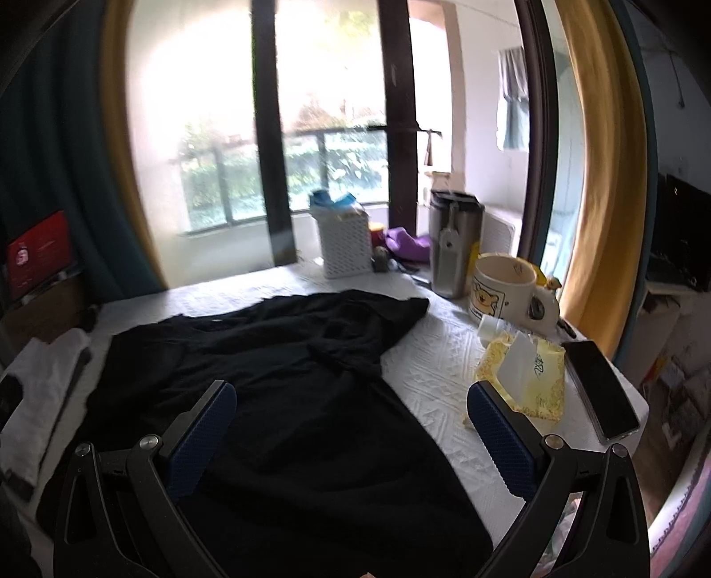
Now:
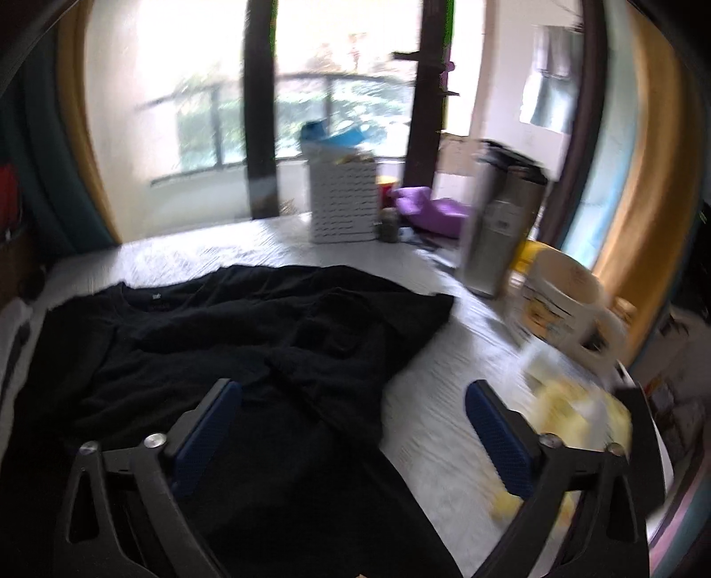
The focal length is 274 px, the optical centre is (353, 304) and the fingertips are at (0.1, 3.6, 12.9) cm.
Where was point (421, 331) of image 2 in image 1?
[403, 318]
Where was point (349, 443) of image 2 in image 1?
[362, 376]
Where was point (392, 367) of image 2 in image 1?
[387, 343]
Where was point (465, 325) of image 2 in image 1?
[437, 317]
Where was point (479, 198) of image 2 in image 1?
[434, 231]
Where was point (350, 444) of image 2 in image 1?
[363, 376]
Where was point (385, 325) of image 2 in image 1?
[379, 316]
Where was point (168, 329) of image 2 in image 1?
[234, 338]
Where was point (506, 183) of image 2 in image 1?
[449, 217]
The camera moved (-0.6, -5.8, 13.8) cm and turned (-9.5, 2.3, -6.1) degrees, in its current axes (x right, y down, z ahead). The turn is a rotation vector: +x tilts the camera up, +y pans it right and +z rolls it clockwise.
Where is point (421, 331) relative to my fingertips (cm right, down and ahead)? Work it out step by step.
In image 1: (403, 318)
Lens distortion: small
With the camera's turn undone = (403, 318) rotated by (9.5, -2.3, 6.1) degrees = (393, 277)
Disparity in y = 277 - 331 = -54 px
Pixels from centre = 277 - 304 = -27 px
Depth = (focal length × move down - pixels from centre × move ahead) / disparity = (274 × (-5.8) - (-27) × 13.8) / (-54) = (-1589.2 - (-372.6)) / (-54) = -1216.6 / (-54) = 22.5 cm
Right of the camera = (x - centre x) × depth / focal length = (421 - 353) × 22.5 / 274 = 5.6 cm
Down from the camera = (y - centre y) × depth / focal length = (331 - 304) × 22.5 / 274 = 2.2 cm
From the fingertips = (right, down, depth) - fingertips = (5.6, 2.2, 22.5) - (0.1, 3.6, 12.9) = (5.5, -1.4, 9.6) cm
Between the fingers? no
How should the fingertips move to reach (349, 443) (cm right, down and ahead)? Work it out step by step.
In image 1: (362, 376)
Lens distortion: too large to triangulate
Depth ≈ 15.6 cm
Right of the camera ≈ -0.3 cm
Down from the camera ≈ 8.8 cm
From the fingertips = (right, down, depth) - fingertips = (-0.3, 8.8, 15.6) - (0.1, 3.6, 12.9) = (-0.4, 5.2, 2.7) cm
Between the fingers? no
